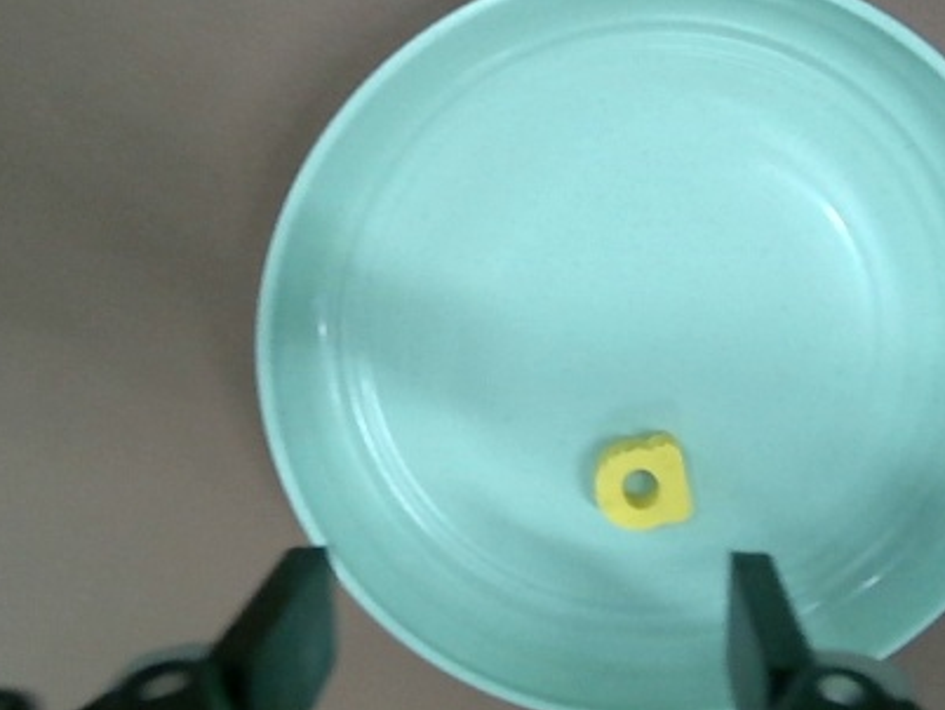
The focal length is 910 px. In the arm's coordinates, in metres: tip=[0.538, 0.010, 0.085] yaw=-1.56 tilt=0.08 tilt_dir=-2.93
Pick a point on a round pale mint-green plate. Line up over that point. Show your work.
Round pale mint-green plate: at (687, 198)
Spot straight below the gripper: (547, 423)
Error right in the image ≈ 0.037 m
Error up in the image ≈ 0.061 m
Image right, in the arm's axes = (cos(yaw), sin(yaw)) = (cos(-1.56), sin(-1.56)) = (0.011, -1.000)
Image up, in the arm's axes = (-sin(yaw), cos(yaw)) = (1.000, 0.011)
Move = error right × image right + error up × image up = 0.037 × (0.011, -1.000) + 0.061 × (1.000, 0.011) = (0.061, -0.036) m
New position = tip + move = (0.538, 0.010) + (0.061, -0.036) = (0.599, -0.026) m
Distance to move = √(0.061² + (-0.036)²) = 0.071 m
Lined up already (within 0.02 m)? 0.071 ≥ 0.02, so no
